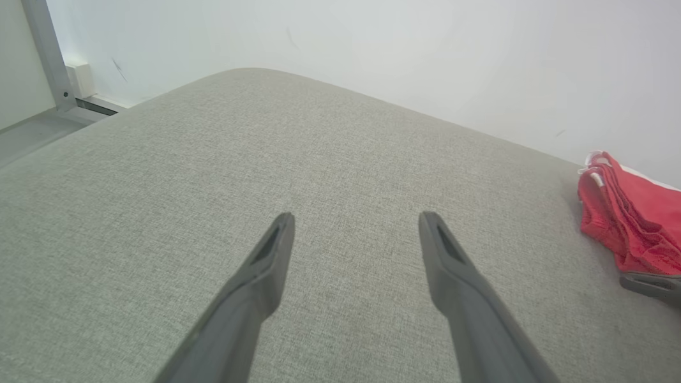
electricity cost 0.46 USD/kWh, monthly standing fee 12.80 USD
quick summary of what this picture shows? Two dark gripper fingers reach over a grey fabric-covered surface beside a white wall, with a folded red cloth item at the right edge.
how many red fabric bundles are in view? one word One
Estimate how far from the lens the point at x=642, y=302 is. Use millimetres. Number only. 229
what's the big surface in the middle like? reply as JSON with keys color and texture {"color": "grey", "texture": "woven fabric"}
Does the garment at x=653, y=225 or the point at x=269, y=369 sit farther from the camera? garment at x=653, y=225
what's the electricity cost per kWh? 0.46 USD per kWh
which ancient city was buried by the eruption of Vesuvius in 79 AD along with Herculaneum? Pompeii
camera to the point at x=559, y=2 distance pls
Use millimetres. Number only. 511
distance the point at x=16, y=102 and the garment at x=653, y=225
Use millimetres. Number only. 1078
